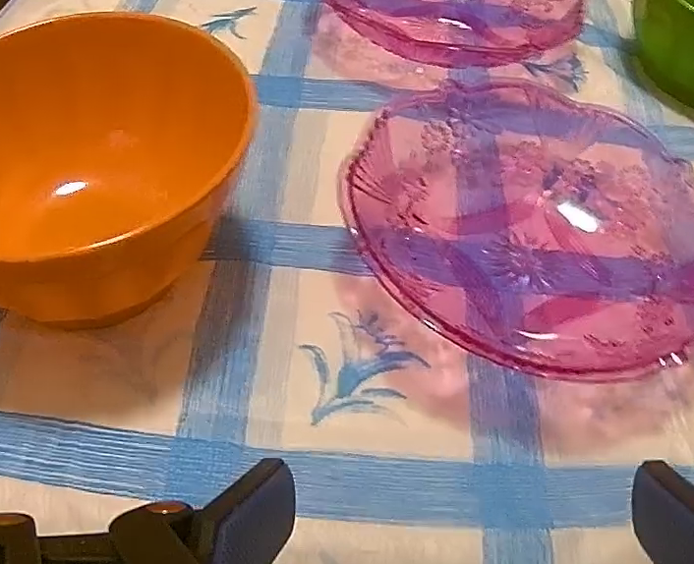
Operator: What depth does the camera see the spot at pixel (505,144) at (centimeters)? A rough figure will do.
Robot: Approx. 40 cm
Operator: distance camera the spot at pixel (162,405)
In centimeters, please. A rough figure will do.
Robot: Approx. 28 cm
Operator: the depth at the spot at pixel (634,183) (centimeters)? A rough figure will do.
Robot: Approx. 39 cm
Operator: is the camera less than 10 cm away from the spot at pixel (144,133)
Yes or no?
Robot: No
Operator: depth from camera for the spot at pixel (595,268)
In centimeters, please. A rough figure will do.
Robot: Approx. 35 cm
Operator: What is the direct line distance between the spot at pixel (595,268) and the spot at pixel (634,183) (centimeters)? A rough figure will do.
Robot: Approx. 8 cm
Operator: Can you tell if the spot at pixel (689,278) is more than 14 cm away from the camera? Yes or no?
Robot: Yes
